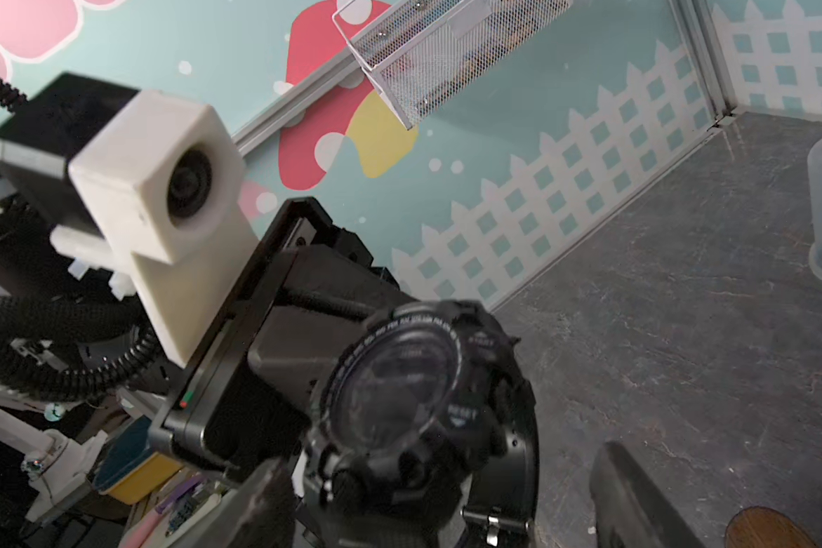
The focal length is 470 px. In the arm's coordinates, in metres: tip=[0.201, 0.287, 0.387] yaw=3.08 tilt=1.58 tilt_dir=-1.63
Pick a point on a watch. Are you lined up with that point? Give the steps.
Watch: pixel (411, 396)
Going straight down, the gripper lands at: (437, 497)
Offset right in the image ≈ -0.002 m
Offset up in the image ≈ 0.020 m
Image right, in the arm's axes = (cos(yaw), sin(yaw)) = (cos(3.08), sin(3.08)) = (-0.998, 0.062)
Image up, in the arm's axes = (-sin(yaw), cos(yaw)) = (-0.062, -0.998)
Move = offset right * image right + offset up * image up = -0.002 * (-0.998, 0.062) + 0.020 * (-0.062, -0.998) = (0.001, -0.020) m
Goal = tip + move = (0.201, 0.287) + (0.001, -0.020) = (0.202, 0.267) m
Distance to move = sqrt(0.001^2 + (-0.020)^2) = 0.02002 m
Lined up (within 0.02 m)? 0.02002 >= 0.02, so no
